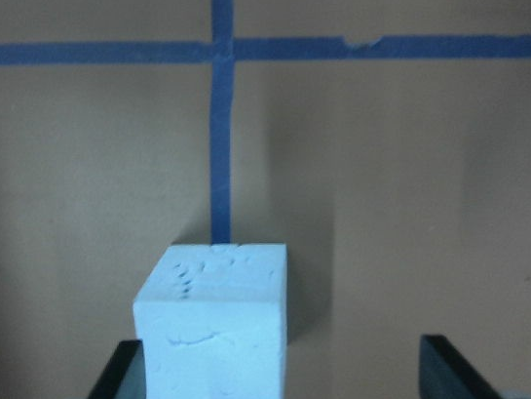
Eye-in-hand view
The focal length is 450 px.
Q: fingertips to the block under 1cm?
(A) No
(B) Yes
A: (A) No
